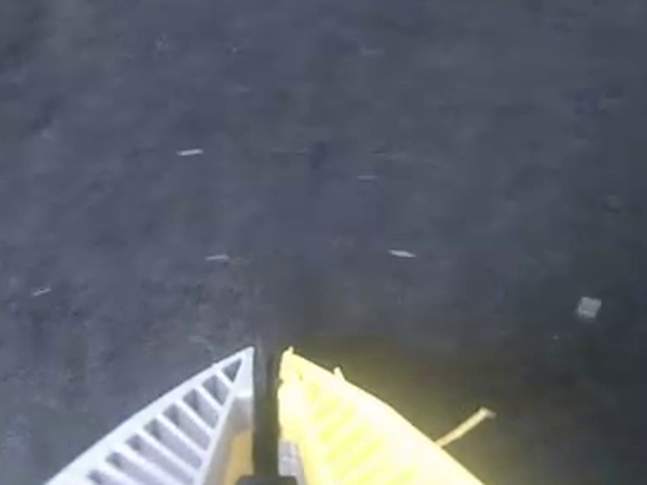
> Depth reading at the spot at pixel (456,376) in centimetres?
14.5 cm
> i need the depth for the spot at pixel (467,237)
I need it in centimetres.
14.6 cm
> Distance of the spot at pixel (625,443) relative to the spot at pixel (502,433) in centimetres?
2.4 cm
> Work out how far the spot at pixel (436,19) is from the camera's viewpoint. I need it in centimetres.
14.7 cm
